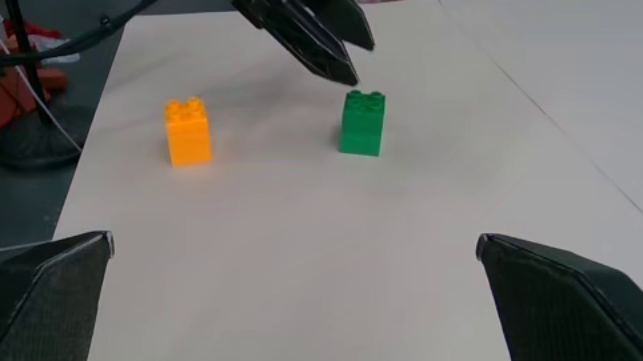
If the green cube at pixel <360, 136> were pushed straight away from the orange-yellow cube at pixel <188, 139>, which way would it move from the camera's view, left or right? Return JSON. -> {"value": "right"}
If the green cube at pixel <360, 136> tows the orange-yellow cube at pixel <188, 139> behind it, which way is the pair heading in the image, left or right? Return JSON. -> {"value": "right"}
